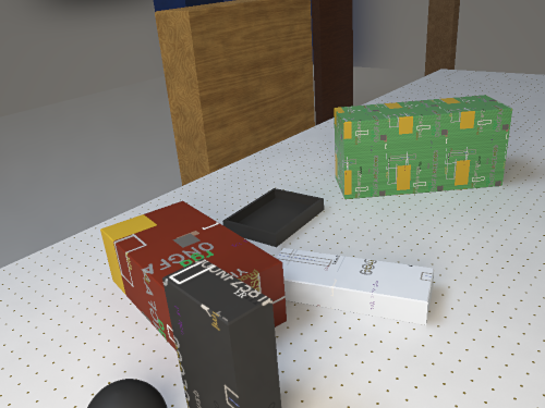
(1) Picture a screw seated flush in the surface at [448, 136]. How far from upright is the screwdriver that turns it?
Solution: 90°.
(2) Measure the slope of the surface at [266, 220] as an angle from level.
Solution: 0°.
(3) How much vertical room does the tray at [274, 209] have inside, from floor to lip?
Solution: 0.010 m.
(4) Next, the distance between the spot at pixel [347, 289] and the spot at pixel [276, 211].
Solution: 0.176 m.
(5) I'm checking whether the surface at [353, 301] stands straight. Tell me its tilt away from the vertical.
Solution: 0°.
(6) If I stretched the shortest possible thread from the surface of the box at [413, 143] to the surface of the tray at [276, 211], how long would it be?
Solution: 0.032 m.
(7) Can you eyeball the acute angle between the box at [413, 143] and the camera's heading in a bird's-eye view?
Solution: 89°.
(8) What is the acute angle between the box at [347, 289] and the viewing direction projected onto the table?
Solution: 67°.
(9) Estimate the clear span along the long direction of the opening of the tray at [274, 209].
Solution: 0.081 m.
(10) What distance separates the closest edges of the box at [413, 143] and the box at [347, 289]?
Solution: 0.143 m.
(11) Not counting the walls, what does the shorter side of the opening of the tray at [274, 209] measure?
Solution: 0.056 m.
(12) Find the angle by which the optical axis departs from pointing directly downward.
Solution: 65°.
